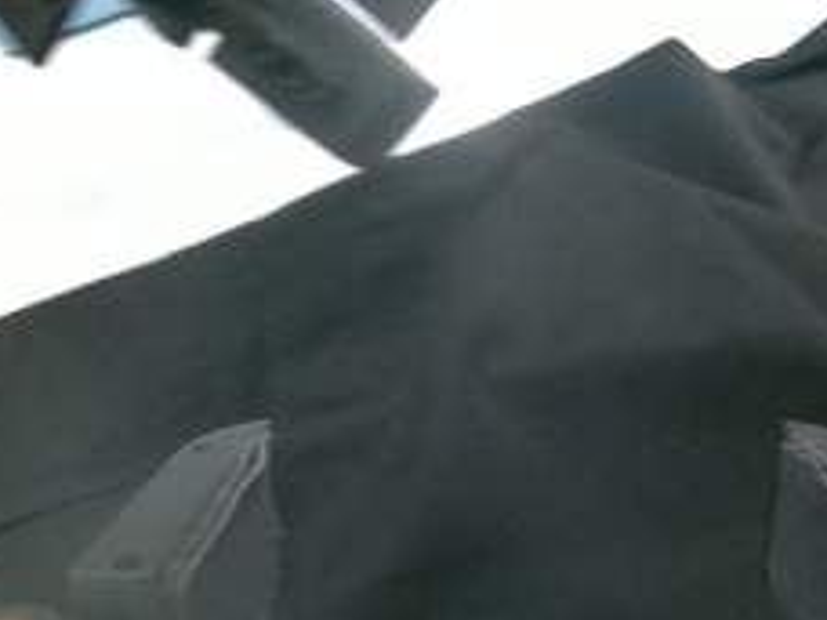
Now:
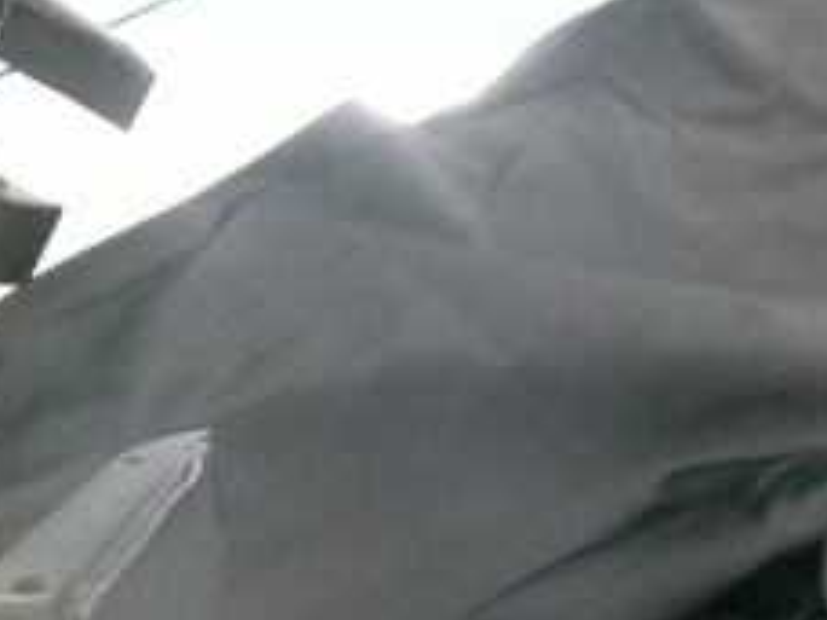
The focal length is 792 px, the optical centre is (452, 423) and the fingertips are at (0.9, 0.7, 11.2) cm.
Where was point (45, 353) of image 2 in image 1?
[328, 275]
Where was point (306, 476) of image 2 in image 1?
[626, 457]
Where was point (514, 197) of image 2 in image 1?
out of view
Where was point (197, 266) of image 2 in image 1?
[492, 205]
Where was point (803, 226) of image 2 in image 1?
out of view
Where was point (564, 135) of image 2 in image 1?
out of view
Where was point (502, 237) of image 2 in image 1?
[818, 217]
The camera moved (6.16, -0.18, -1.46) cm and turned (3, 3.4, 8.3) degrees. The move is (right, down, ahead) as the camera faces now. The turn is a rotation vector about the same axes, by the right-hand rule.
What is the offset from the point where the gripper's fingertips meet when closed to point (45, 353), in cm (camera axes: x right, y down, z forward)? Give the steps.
Same point in image 1: (328, 275)
Lens distortion: small
Corrected for the turn = (328, 275) rotated by (-3, -3.4, -8.3) degrees = (263, 339)
Parallax in x = 263 - 45 = 218 px
Pixels from centre = 263 - 452 = -189 px
Depth = (focal length * move right - pixels from centre * move ahead) / parallax = (792 * 6.16 - (-189) * (-1.46)) / 218 = (4878.72 - 275.94) / 218 = 4602.78 / 218 = 21.1 cm
Right of the camera = (x - centre x) * depth / focal length = (45 - 452) * 21.1 / 792 = -10.8 cm
Down from the camera = (y - centre y) * depth / focal length = (353 - 423) * 21.1 / 792 = -1.9 cm
From the fingertips = (right, down, depth) - fingertips = (-10.8, -1.9, 21.1) - (0.9, 0.7, 11.2) = (-11.7, -2.6, 9.9) cm
Between the fingers? no
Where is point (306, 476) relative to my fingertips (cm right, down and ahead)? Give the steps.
Same point in image 1: (626, 457)
Lens distortion: small
Corrected for the turn = (626, 457) rotated by (-3, -3.4, -8.3) degrees = (584, 476)
Parallax in x = 584 - 306 = 278 px
Pixels from centre = 584 - 452 = 132 px
Depth = (focal length * move right - pixels from centre * move ahead) / parallax = (792 * 6.16 - 132 * (-1.46)) / 278 = (4878.72 - (-192.72)) / 278 = 5071.44 / 278 = 18.2 cm
Right of the camera = (x - centre x) * depth / focal length = (306 - 452) * 18.2 / 792 = -3.4 cm
Down from the camera = (y - centre y) * depth / focal length = (476 - 423) * 18.2 / 792 = 1.2 cm
From the fingertips = (right, down, depth) - fingertips = (-3.4, 1.2, 18.2) - (0.9, 0.7, 11.2) = (-4.3, 0.5, 7.0) cm
Between the fingers? no
